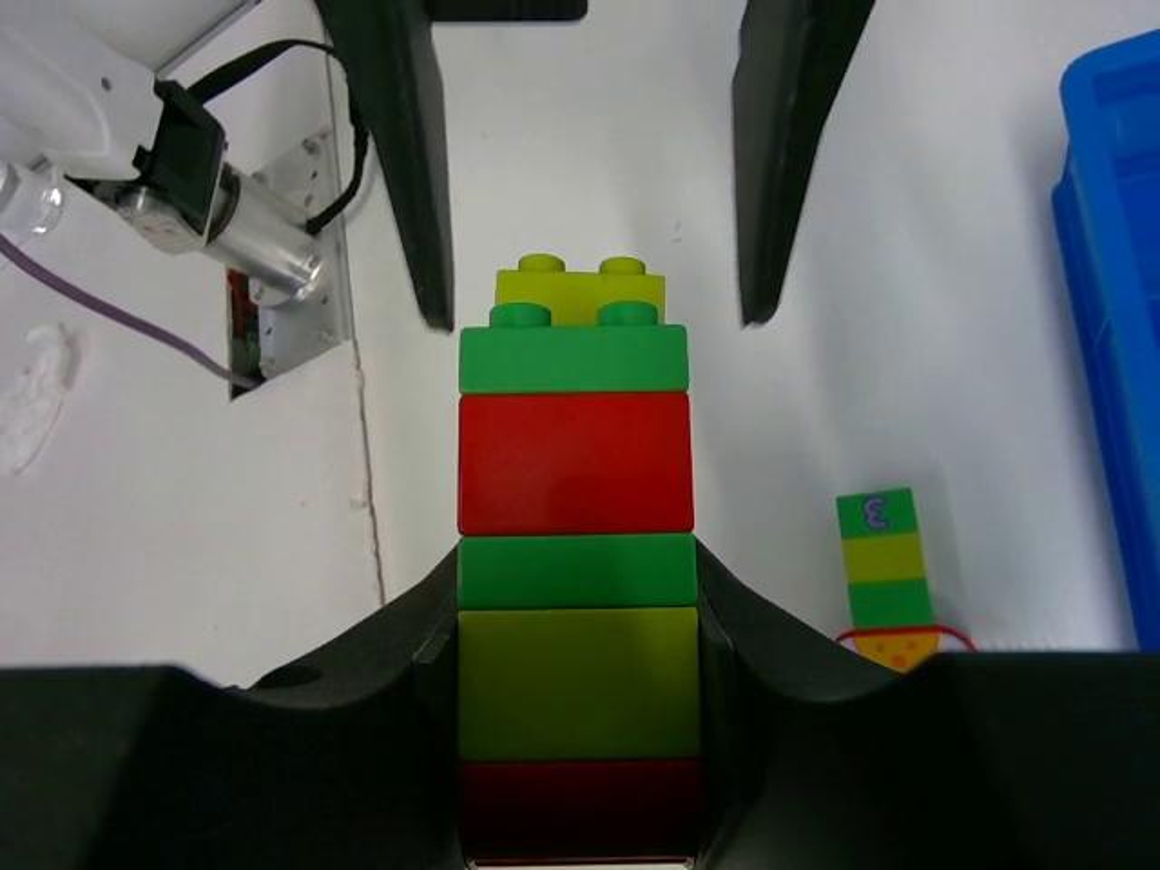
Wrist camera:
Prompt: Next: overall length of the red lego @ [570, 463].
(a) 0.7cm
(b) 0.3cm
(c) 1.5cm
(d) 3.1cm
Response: (d)

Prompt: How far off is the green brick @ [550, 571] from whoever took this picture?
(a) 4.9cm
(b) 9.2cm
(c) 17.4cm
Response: (b)

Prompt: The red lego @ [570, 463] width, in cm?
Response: 1.9cm

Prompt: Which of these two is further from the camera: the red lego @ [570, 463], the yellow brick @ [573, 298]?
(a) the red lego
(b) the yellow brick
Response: (b)

